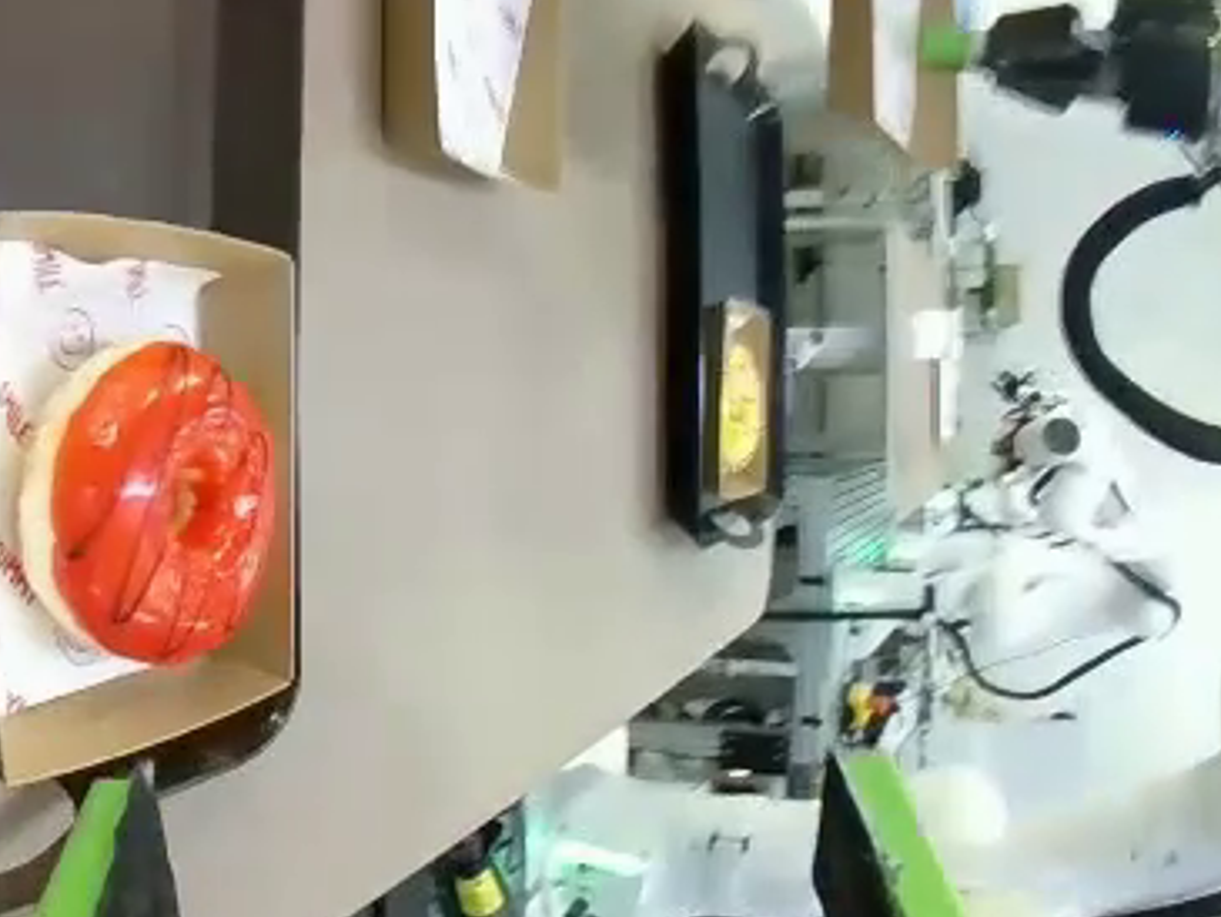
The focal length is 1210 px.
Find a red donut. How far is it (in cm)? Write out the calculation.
Position in the image: (148, 473)
Edge pixels: (147, 346), (147, 660)
Size in the image = 660 - 346 = 314 px
Physical size ≈ 8.9 cm
Distance from the camera = focal length * physical size / size in the image = 1210 * 8.9 / 314 = 34.3 cm
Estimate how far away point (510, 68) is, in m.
0.61
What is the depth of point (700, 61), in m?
0.89
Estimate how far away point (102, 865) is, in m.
0.11
